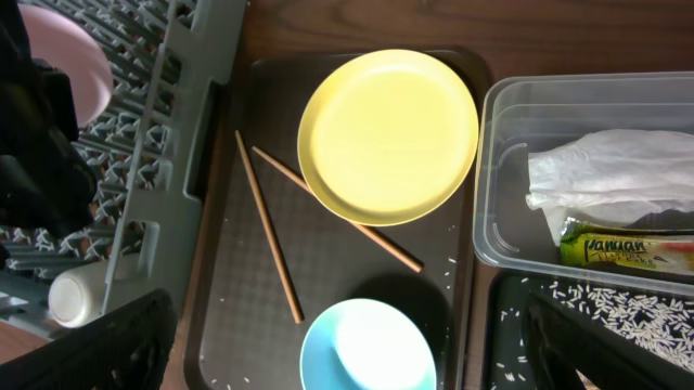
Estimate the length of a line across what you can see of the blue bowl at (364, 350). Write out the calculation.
Physical size ≈ 11.2 cm
Edge pixels: (303, 344), (427, 344)
Apparent size = 427 - 303 = 124 px
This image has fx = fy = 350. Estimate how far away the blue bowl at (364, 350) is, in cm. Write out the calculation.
Distance = focal length · physical size / apparent size = 350 · 11.2 / 124 = 31.6 cm
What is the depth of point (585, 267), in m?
0.284
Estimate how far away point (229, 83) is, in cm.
45.7
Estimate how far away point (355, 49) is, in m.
0.407
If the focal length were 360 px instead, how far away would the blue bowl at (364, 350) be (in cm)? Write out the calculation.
Distance = focal length · physical size / apparent size = 360 · 11.2 / 124 = 32.5 cm
